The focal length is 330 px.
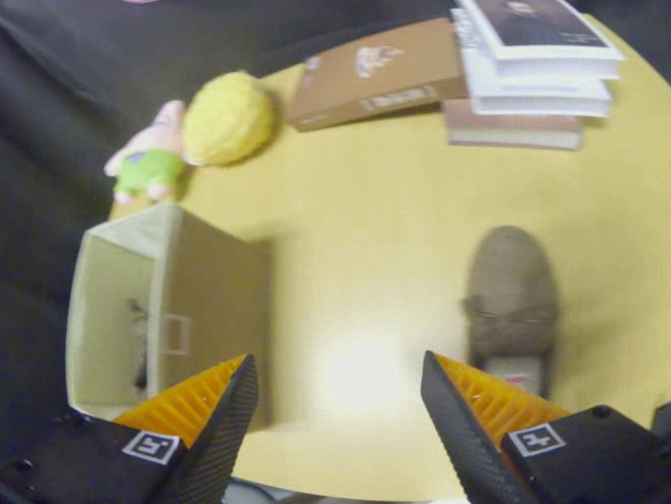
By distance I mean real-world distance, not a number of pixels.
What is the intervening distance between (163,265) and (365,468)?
12.45 inches

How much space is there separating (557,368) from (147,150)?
688 mm

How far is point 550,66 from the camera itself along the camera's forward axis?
24.9 cm

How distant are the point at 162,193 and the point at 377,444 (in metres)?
0.554

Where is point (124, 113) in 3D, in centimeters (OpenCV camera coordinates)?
(-66.5, -48.2, 80.4)

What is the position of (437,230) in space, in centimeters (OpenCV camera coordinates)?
(11.0, -2.6, 34.7)

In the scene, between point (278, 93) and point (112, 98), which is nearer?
point (278, 93)

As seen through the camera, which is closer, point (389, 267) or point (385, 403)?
point (385, 403)

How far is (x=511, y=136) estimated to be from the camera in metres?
0.321

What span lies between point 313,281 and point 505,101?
1.072ft

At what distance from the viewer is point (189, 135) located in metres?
0.469

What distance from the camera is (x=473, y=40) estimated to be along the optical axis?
331mm

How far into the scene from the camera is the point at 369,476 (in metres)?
0.284

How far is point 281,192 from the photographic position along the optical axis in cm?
47.3

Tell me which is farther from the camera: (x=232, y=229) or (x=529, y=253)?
(x=232, y=229)

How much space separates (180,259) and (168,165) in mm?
340

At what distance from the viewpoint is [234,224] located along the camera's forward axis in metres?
0.497

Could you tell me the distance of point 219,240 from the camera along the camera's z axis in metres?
0.348

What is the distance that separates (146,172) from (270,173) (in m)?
0.237

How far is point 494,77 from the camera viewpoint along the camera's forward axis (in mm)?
298

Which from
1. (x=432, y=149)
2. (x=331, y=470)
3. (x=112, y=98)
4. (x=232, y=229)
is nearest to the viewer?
(x=331, y=470)

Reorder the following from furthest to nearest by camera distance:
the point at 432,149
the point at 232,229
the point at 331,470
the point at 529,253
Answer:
the point at 232,229, the point at 432,149, the point at 331,470, the point at 529,253

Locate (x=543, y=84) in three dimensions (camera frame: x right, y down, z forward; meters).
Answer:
(0.225, -0.205, 0.265)
